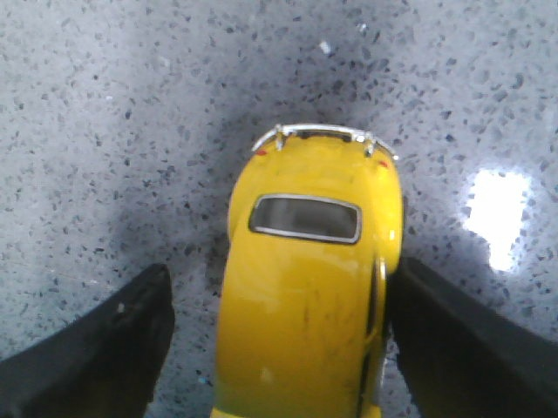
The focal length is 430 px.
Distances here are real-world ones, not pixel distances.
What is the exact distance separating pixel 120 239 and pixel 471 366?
0.113m

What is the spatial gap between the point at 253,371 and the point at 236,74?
0.084 metres

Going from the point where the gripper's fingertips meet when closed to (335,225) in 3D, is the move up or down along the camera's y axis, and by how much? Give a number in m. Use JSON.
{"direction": "up", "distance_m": 0.026}

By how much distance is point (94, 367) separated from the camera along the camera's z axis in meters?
0.065

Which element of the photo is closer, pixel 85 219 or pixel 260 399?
pixel 260 399

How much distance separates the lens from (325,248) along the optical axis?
0.289 ft

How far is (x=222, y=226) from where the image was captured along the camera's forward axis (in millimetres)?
135

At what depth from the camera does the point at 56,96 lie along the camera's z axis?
0.146m

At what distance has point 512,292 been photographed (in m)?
0.118

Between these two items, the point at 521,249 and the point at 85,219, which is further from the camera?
the point at 85,219

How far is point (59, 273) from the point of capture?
150mm

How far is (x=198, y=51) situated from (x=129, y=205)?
5.5 centimetres

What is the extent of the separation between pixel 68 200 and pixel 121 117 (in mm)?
35

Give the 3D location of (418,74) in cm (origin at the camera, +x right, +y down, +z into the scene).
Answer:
(3.8, -3.2, 11.9)

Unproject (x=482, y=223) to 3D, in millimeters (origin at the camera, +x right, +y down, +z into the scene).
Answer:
(55, 9, 118)

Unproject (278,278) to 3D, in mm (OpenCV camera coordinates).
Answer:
(0, 18, 88)

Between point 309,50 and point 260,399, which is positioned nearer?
point 260,399

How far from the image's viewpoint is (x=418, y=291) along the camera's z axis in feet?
0.309

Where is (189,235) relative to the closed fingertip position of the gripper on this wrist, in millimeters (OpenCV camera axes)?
(-29, -19, 22)

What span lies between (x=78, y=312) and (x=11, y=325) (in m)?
0.029

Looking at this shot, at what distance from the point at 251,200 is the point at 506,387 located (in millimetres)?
59

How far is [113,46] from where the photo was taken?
0.140 m

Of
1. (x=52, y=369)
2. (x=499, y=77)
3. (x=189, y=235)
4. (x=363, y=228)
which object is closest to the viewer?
(x=52, y=369)

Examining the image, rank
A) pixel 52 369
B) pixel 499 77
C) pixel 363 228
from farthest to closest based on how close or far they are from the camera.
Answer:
pixel 499 77
pixel 363 228
pixel 52 369

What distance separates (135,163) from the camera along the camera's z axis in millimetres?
141

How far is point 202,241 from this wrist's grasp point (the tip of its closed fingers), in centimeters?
3.6

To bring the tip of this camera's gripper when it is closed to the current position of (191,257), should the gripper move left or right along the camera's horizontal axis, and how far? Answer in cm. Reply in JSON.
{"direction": "left", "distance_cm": 2.8}
